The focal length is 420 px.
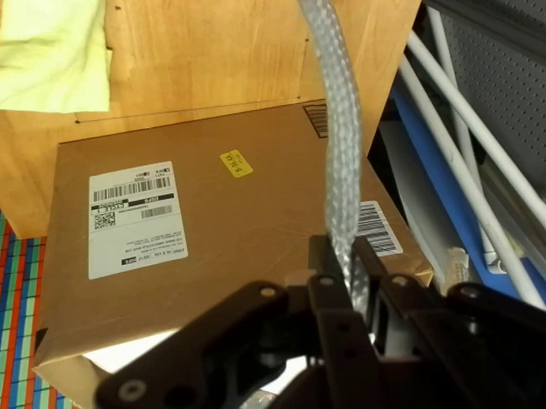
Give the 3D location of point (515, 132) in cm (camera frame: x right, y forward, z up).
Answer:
(63.2, 110.6, 18.8)

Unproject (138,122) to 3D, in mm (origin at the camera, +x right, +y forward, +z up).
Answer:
(-185, 571, 112)

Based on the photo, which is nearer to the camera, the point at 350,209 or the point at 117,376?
the point at 117,376

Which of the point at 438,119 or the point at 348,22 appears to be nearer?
the point at 348,22

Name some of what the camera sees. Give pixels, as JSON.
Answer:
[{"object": "white cord", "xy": [342, 130]}]

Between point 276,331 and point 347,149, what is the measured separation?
0.239 ft

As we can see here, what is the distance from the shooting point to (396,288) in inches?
4.92

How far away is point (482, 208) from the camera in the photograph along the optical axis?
90.6 centimetres

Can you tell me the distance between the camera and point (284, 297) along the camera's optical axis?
0.122 meters

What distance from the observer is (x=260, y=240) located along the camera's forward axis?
17.72 inches

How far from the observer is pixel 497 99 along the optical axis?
3.763 feet

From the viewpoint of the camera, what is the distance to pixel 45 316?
394 mm

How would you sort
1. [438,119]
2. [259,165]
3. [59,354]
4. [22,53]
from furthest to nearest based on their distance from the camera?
[438,119] → [259,165] → [22,53] → [59,354]

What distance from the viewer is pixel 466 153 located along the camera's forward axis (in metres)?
1.237

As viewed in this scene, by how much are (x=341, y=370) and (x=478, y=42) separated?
51.96 inches

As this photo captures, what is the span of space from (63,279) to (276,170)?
267mm

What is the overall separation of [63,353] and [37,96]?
271mm

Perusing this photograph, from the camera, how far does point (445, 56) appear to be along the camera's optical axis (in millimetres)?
1286
